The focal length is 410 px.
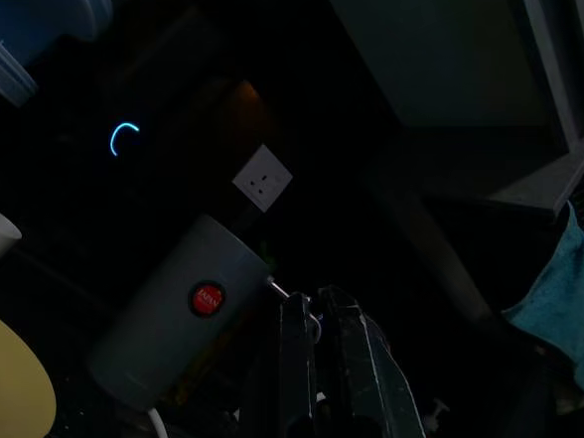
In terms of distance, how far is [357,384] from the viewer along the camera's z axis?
0.069m

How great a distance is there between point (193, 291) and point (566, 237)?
0.493 m

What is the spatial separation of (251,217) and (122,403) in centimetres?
34.8

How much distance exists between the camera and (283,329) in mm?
85

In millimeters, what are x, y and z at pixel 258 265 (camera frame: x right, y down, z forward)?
(-45, 63, 542)

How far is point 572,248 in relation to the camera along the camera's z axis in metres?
0.539

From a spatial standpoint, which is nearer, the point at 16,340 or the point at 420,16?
the point at 16,340

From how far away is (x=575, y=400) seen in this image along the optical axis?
0.651 m

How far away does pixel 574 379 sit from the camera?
61.9 cm

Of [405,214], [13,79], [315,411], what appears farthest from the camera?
[405,214]

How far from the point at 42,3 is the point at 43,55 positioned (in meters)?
0.104

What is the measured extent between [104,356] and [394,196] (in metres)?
0.550

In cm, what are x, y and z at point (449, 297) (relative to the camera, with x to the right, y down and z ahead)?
(37.8, 18.9, 96.4)

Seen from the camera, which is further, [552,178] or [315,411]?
[552,178]

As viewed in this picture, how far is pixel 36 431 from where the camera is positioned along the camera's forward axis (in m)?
0.296

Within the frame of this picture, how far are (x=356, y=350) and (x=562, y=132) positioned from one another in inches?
21.30

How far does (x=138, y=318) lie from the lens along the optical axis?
19.49 inches

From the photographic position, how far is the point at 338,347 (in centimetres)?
7.9

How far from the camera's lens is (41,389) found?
1.150ft

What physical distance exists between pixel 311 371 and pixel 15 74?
388mm

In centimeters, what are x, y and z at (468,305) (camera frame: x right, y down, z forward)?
(41.5, 20.4, 94.4)

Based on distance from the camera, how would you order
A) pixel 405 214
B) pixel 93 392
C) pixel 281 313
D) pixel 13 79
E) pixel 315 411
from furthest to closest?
pixel 405 214 > pixel 93 392 > pixel 13 79 > pixel 281 313 > pixel 315 411
